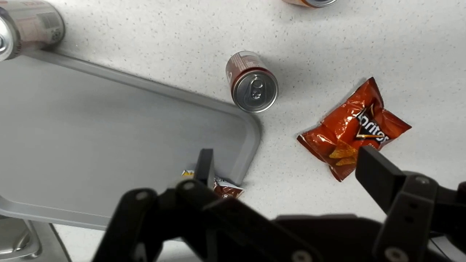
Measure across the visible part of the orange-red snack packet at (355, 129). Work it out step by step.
Actual span ≈ 13.3 cm
Edges: (318, 158), (383, 108)
Span in pixels = √((383 − 318)² + (158 − 108)²) = 82 px
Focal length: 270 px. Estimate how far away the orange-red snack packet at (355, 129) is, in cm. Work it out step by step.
Distance from the camera = focal length × actual span ÷ span in pixels = 270 × 13.3 ÷ 82 = 43.8 cm
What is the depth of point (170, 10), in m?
0.355
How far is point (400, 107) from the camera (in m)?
0.456
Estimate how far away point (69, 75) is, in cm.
38.0
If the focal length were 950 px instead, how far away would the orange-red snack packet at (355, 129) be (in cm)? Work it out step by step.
Distance from the camera = focal length × actual span ÷ span in pixels = 950 × 13.3 ÷ 82 = 154.1 cm
